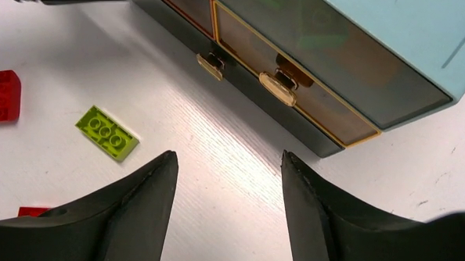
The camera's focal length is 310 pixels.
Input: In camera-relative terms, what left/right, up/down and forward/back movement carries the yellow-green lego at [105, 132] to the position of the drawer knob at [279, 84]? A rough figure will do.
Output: Right by 19 centimeters, up by 4 centimeters, back by 11 centimeters.
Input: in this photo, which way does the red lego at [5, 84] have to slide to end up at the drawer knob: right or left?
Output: Right.
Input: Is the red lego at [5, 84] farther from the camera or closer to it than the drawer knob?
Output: Farther.
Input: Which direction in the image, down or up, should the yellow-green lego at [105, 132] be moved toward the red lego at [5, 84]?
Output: Up.
